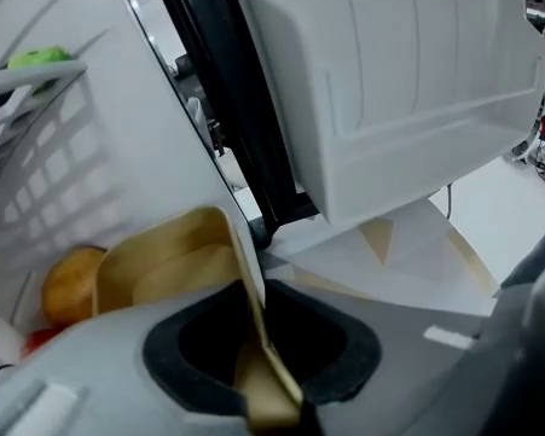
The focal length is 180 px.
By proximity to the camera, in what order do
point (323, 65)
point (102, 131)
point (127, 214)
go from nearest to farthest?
point (323, 65) → point (102, 131) → point (127, 214)

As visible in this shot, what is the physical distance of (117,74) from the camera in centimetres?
6.1

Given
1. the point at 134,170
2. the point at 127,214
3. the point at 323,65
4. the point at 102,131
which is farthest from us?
the point at 127,214

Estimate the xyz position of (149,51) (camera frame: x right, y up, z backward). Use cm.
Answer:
(-6.6, 8.8, -6.1)

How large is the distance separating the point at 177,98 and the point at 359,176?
0.396ft

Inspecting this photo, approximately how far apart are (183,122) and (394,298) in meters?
0.227

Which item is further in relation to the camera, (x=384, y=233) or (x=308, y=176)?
(x=384, y=233)

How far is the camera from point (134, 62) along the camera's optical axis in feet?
0.200

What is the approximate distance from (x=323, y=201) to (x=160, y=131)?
11.2 cm

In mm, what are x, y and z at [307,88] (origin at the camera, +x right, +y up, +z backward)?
(15, 51, -62)

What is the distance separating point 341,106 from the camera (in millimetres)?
74

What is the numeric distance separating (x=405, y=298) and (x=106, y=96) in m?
0.278

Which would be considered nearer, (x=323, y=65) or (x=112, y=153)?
(x=323, y=65)

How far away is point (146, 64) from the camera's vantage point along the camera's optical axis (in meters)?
0.065

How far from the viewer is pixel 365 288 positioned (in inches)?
6.59

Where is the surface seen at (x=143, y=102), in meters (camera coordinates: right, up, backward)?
(-0.075, 0.066, -0.078)

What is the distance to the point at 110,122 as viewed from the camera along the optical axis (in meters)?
0.077

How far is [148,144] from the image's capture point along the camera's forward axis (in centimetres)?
9.6

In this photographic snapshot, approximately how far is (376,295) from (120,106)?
0.820 ft

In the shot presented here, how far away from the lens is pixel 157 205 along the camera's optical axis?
0.128m

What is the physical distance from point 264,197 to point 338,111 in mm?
100

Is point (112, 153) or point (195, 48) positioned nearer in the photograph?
point (195, 48)

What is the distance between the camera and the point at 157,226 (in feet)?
0.443
